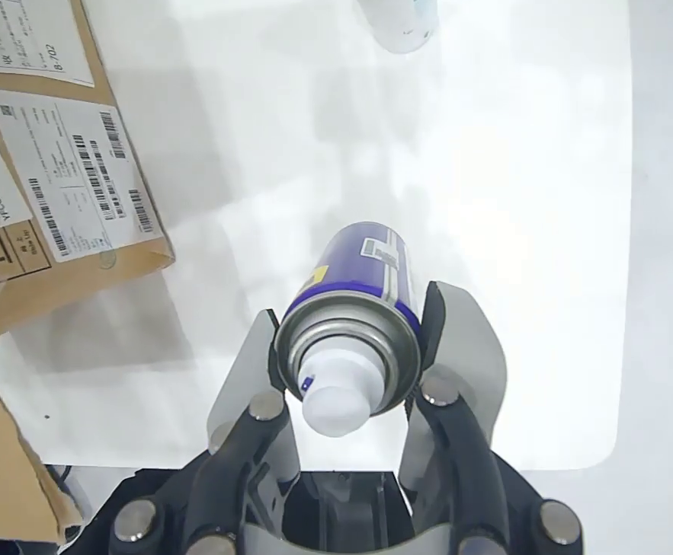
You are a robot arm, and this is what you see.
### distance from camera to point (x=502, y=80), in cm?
21.2 centimetres

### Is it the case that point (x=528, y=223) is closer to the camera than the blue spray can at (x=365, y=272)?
no

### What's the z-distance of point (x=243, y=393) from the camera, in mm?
98 millimetres

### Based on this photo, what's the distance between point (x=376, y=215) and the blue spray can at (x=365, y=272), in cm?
14.7 centimetres

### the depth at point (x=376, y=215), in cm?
25.9 centimetres

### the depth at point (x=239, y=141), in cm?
26.9 centimetres

